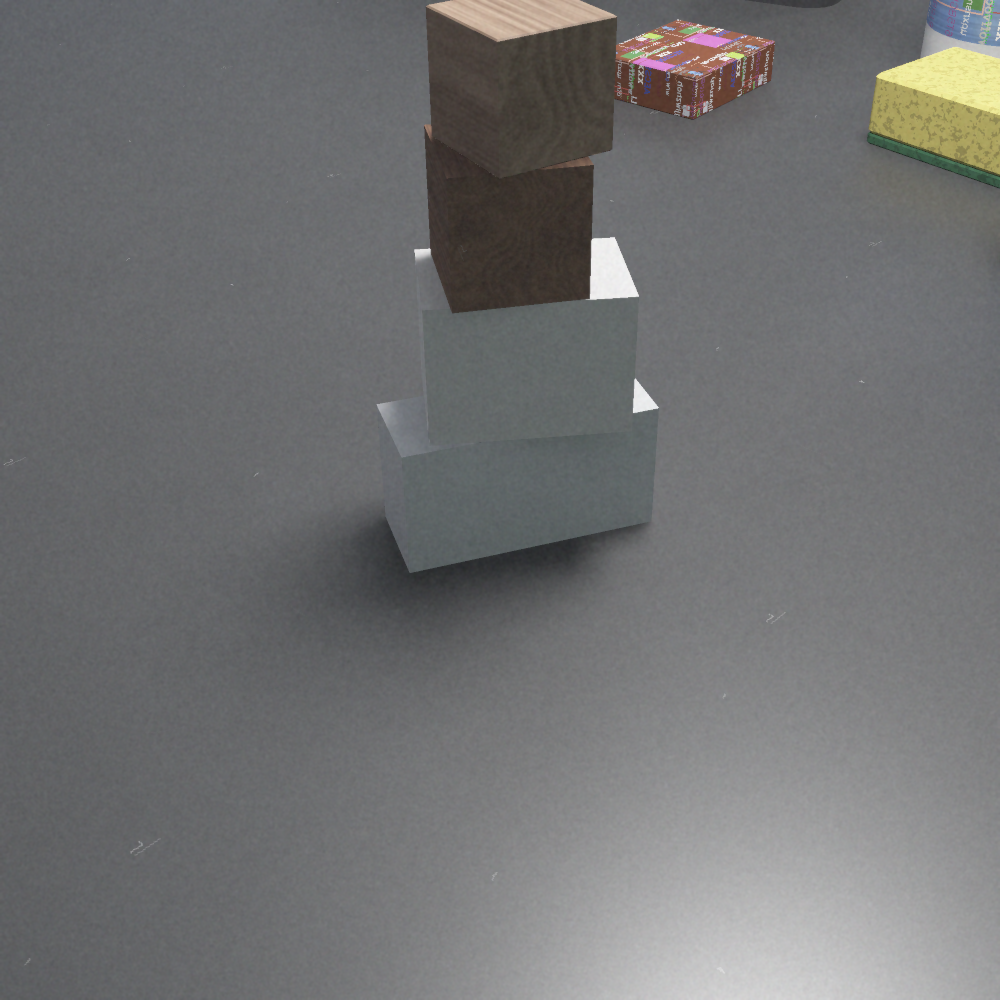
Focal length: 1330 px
Q1. Let me know the depth of the cube at (x=508, y=231). In inches, please.
A1. Approximately 15.3 in.

Q2. camera distance: pixel (x=436, y=207) less than the box at (x=690, y=68)?
A2. Yes.

Q3. I'd like to know the distance between the cube at (x=508, y=231) and the block at (x=530, y=360). In inches, please.
A3. Approximately 1.8 in.

Q4. What distance separates the box at (x=690, y=68) from pixel (x=376, y=89) in inches?
A4. Approximately 7.9 in.

Q5. 6.9 in: is the block at (x=530, y=360) farther than that from the camera?
A5. Yes.

Q6. Which one is farther, camera-wise: pixel (x=445, y=547) or pixel (x=410, y=278)?
A6. Pixel (x=410, y=278).

